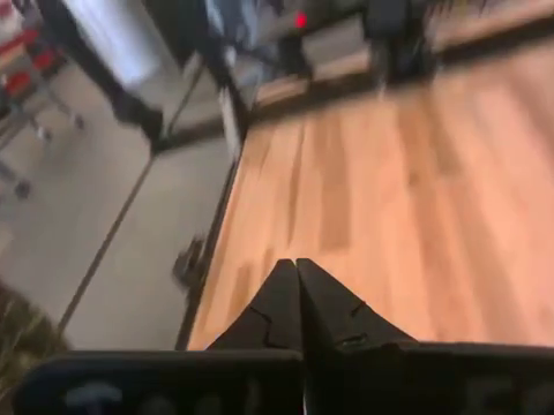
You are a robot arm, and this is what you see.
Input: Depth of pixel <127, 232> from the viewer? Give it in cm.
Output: about 232.8 centimeters
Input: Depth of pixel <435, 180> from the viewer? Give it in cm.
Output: about 55.9 centimeters
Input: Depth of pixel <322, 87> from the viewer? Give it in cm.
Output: about 85.7 centimeters
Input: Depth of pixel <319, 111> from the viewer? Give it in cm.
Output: about 82.2 centimeters
